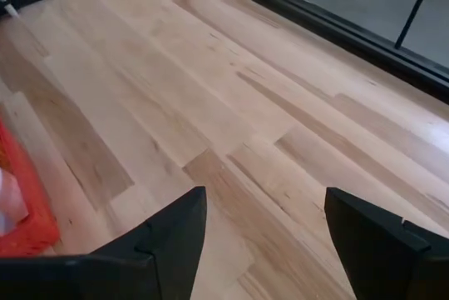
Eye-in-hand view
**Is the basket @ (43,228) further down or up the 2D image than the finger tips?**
In the 2D image, the basket @ (43,228) appears further down.

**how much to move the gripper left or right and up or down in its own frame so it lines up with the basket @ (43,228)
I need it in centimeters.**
You'd move 17.4 centimeters left and 8.0 centimeters down.

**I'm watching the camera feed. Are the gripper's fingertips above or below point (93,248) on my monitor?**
The gripper's fingertips appear above point (93,248) in the picture.

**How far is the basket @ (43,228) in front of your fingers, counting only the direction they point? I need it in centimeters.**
Looks like 8.4 centimeters.

